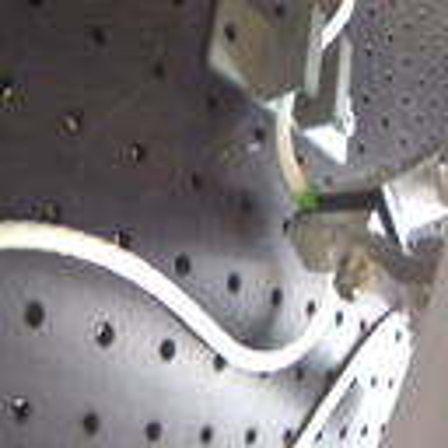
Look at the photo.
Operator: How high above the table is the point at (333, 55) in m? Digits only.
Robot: 0.024
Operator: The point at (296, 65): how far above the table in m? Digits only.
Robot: 0.023
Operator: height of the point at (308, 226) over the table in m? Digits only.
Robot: 0.031
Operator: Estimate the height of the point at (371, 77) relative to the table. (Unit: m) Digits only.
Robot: 0.000
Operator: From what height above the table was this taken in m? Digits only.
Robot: 0.118
